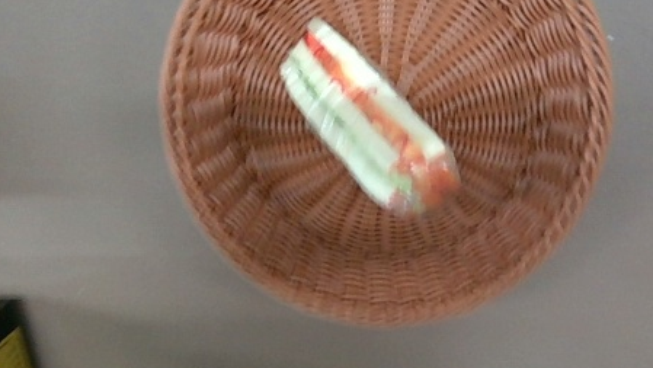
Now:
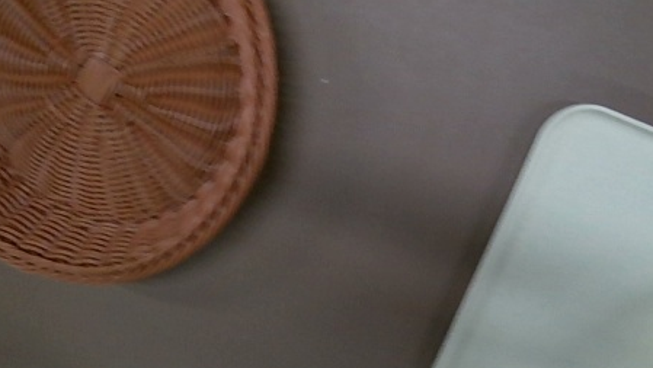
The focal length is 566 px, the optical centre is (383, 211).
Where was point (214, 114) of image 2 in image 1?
[510, 111]
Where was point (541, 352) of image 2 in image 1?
out of view
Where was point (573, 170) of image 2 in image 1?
out of view
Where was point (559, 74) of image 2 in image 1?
out of view
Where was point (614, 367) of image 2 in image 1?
out of view
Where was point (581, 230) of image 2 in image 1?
out of view
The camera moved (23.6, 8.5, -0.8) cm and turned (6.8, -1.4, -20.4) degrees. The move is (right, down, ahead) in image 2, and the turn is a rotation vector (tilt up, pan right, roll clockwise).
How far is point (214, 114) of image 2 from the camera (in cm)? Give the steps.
Same point in image 1: (510, 111)
Lens distortion: small
Without the rotation = (510, 111) rotated by (-6.8, 1.4, 20.4) degrees = (538, 230)
Parallax in x = 538 - 214 = 324 px
Pixels from centre = 538 - 383 = 155 px
Depth = (focal length * move right - pixels from centre * move ahead) / parallax = (566 * 23.6 - 155 * (-0.8)) / 324 = (13357.6 - (-124)) / 324 = 13481.6 / 324 = 41.6 cm
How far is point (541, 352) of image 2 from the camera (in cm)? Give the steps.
Same point in image 1: out of view, so can't triangulate
Estimated depth ~ 42.1 cm
